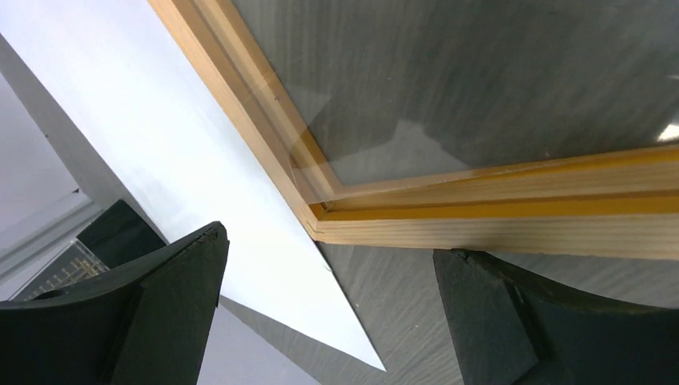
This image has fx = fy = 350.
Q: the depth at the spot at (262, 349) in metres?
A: 0.51 m.
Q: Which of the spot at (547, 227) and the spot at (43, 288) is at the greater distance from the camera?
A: The spot at (43, 288).
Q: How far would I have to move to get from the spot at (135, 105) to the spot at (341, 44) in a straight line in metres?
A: 0.19 m.
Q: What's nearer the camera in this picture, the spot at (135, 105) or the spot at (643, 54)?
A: The spot at (643, 54).
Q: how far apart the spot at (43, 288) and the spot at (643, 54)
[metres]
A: 0.53 m.
